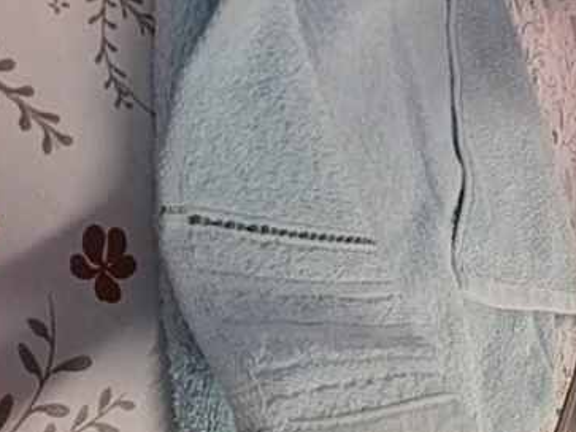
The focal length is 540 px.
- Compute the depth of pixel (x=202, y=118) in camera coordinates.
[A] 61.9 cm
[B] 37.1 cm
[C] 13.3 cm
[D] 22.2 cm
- C
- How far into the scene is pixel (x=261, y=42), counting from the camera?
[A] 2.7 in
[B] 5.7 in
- B
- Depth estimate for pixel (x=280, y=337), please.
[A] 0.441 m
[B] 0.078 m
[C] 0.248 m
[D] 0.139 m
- D
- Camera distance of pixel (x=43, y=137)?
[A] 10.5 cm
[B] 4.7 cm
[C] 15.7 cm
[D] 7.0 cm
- A
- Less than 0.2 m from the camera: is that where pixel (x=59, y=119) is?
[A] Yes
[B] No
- A
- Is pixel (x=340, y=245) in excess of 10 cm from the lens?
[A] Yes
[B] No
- A
